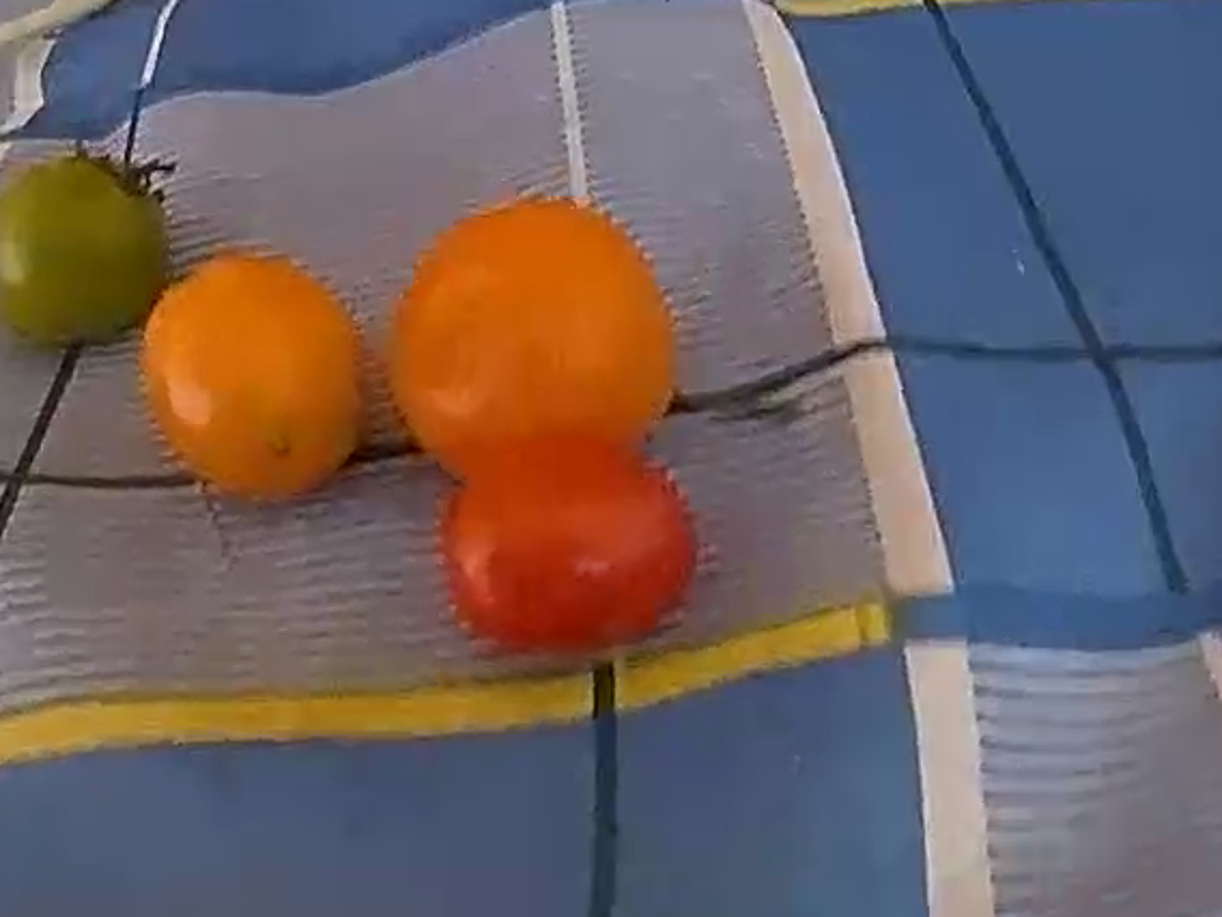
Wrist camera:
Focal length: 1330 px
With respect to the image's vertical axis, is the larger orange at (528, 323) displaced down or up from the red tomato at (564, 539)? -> up
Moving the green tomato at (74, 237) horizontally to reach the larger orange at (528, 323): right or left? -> right
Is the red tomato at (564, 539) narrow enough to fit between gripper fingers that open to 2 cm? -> No.
